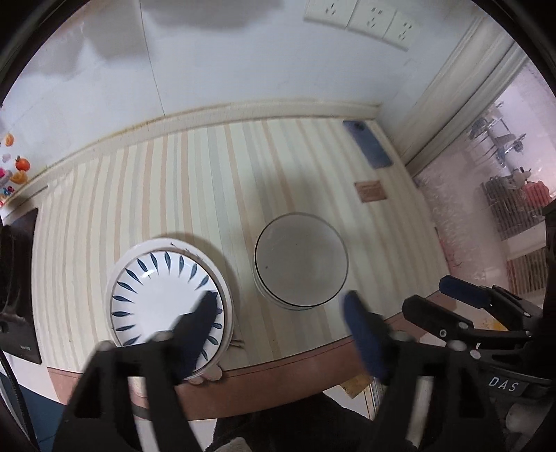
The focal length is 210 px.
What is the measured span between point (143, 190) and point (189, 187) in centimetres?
9.6

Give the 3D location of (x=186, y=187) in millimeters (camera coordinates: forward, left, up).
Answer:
(353, 170, 88)

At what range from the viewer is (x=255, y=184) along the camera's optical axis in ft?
1.238

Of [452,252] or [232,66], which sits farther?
[452,252]

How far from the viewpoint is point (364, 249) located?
372 mm

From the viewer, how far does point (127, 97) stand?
261mm

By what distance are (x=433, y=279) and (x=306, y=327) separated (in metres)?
0.315

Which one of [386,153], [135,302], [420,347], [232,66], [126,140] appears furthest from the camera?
[386,153]

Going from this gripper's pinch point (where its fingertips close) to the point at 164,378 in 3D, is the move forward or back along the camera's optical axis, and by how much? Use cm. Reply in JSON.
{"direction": "back", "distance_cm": 7.8}

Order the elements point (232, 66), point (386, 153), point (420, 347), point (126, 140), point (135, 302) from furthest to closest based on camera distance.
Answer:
point (386, 153), point (126, 140), point (232, 66), point (135, 302), point (420, 347)

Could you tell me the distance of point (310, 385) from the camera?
0.917 ft

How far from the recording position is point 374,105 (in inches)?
18.32

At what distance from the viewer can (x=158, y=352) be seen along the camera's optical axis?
0.064m

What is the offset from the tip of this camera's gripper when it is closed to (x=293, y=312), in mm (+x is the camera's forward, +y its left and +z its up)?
(185, -22, -84)

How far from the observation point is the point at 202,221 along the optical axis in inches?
13.31

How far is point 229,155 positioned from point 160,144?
0.537 ft

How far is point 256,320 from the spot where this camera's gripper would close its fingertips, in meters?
0.199

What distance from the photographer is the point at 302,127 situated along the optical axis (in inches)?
17.70

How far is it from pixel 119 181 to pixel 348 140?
0.524 metres

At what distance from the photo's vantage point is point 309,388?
0.277 meters

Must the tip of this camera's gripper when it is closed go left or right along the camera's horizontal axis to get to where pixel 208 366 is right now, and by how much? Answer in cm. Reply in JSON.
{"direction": "left", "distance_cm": 9.8}

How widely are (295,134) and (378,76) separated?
269 millimetres

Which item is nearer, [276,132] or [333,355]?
[333,355]

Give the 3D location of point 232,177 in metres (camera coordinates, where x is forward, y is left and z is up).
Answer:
(0.375, 0.086, 0.108)

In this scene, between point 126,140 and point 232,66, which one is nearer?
point 232,66

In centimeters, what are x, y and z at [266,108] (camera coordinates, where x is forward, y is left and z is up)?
(41.2, 3.0, 28.4)

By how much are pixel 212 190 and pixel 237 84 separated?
0.222 metres
